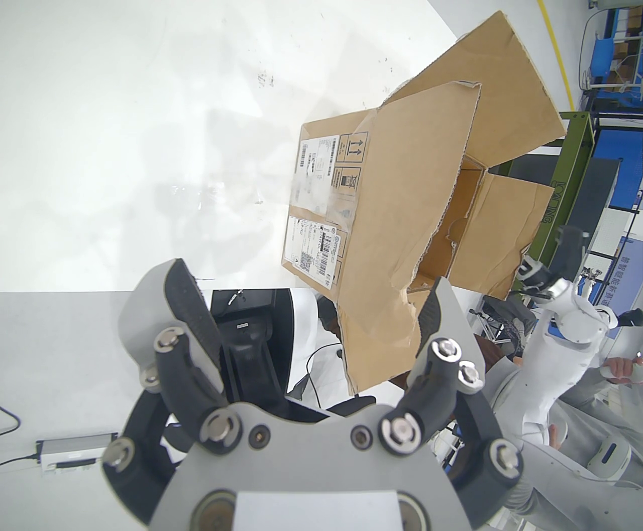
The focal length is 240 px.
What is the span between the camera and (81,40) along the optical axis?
208 mm

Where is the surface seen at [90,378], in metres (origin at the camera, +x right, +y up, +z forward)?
(-0.838, -0.417, 0.846)

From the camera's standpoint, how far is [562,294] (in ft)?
1.49

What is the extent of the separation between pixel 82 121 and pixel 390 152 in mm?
323

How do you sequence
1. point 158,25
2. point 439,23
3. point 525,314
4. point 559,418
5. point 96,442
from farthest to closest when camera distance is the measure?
point 525,314 > point 96,442 > point 559,418 > point 439,23 > point 158,25

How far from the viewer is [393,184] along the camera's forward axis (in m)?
0.23

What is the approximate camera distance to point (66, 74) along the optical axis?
21.1cm

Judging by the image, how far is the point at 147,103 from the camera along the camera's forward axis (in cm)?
26.0

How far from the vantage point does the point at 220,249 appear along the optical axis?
0.37 meters

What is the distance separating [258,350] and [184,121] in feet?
2.53

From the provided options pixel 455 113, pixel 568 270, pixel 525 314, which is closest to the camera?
pixel 455 113

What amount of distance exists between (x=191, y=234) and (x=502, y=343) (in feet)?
11.34

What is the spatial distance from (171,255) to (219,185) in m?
0.12

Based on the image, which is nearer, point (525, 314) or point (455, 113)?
point (455, 113)

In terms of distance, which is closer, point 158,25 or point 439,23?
point 158,25

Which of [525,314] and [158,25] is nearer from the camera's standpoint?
[158,25]

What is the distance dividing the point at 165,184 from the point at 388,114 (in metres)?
0.27

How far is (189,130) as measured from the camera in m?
0.29

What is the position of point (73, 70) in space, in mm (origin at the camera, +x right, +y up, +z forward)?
(-244, 201, 214)

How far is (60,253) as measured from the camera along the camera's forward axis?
25.7 centimetres

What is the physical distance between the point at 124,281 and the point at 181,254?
78 mm

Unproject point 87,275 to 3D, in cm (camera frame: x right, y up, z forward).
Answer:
(-27.8, -0.9, 28.0)

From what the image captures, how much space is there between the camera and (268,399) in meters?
0.81
